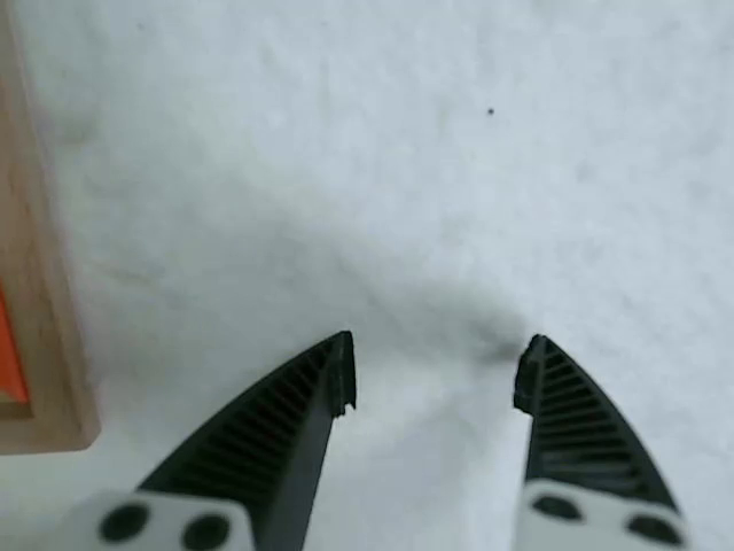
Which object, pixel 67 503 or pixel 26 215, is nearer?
pixel 26 215

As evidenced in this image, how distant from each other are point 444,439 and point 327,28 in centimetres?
9.8

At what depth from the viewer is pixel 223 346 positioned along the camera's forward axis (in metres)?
0.122

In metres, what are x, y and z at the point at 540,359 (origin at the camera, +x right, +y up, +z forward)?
(0.034, -0.018, 0.108)

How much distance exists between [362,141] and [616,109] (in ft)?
0.173

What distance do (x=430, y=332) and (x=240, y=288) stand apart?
0.045 meters

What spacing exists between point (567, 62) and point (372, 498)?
0.370 feet

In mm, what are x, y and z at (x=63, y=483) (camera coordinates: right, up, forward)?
(-81, -53, 133)

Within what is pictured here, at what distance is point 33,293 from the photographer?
0.107m

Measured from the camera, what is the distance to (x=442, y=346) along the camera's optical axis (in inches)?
4.82

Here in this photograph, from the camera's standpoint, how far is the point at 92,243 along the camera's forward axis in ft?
0.375

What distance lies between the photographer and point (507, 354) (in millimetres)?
123

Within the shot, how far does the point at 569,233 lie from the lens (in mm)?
115

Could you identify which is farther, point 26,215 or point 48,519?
point 48,519

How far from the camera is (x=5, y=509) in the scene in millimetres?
135

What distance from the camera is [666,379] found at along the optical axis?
0.126 m

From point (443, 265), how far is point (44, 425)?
0.096 m

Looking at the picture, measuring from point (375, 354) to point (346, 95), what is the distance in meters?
0.058

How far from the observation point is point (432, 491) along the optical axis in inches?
5.32

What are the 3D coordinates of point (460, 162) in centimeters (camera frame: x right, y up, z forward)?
(1.7, 2.4, 11.0)

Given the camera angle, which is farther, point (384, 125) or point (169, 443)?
point (169, 443)
